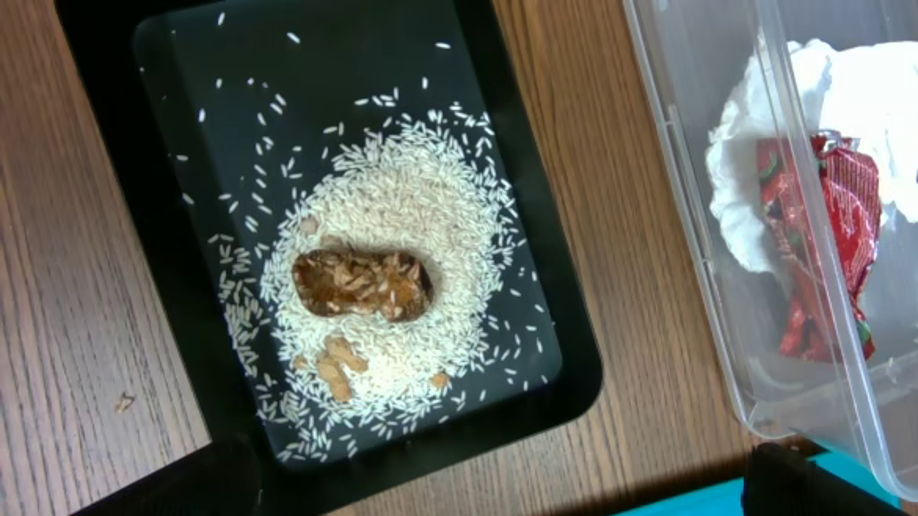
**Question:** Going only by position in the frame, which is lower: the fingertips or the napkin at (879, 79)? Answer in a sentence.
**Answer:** In the frame, the fingertips appear lower than the napkin at (879, 79).

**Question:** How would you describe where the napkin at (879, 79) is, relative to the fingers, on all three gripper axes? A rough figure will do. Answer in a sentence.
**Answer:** The arm brings its fingertips to the napkin at (879, 79) by translating the gripper 220 millimetres right, 50 millimetres up and 248 millimetres forward.

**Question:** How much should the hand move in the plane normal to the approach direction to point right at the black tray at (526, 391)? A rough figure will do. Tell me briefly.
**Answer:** Move the gripper 14 millimetres right and 112 millimetres down.

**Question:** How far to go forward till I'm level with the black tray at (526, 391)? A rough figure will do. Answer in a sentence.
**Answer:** Along the tool axis, the black tray at (526, 391) sits beyond the tool tip by 165 millimetres.

